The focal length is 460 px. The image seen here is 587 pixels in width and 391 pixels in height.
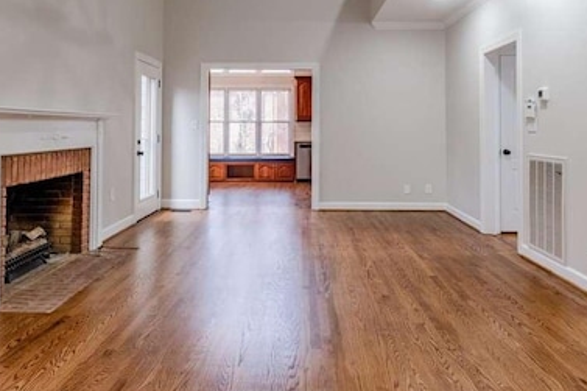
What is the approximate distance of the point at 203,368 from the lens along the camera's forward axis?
2.25m

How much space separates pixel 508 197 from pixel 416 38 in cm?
268

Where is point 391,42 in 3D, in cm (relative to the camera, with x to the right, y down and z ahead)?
(141, -219, 649)

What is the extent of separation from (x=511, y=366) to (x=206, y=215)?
4669 millimetres

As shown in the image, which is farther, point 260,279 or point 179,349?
point 260,279

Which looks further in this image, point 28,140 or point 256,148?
point 256,148

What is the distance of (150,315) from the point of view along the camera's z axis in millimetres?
2893

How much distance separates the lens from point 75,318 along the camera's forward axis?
2.84 metres

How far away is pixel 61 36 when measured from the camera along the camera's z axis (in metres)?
3.81

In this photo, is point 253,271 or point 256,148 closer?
point 253,271

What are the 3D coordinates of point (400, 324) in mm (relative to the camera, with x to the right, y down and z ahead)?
(628, 745, 2761)

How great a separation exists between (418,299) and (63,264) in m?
2.88

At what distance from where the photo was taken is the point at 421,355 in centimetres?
237

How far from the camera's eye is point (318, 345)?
8.19 feet

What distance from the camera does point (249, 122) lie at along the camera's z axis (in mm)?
11266

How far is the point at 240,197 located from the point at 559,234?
18.2ft

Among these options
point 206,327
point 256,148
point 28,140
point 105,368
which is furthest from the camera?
point 256,148

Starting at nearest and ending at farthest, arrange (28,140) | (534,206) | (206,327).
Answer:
(206,327), (28,140), (534,206)

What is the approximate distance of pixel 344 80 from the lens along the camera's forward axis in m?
6.56

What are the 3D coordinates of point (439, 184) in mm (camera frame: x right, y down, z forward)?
(2109, -170, 6667)

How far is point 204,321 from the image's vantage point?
280 cm

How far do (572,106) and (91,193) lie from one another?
13.6 ft

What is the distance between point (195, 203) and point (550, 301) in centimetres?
485
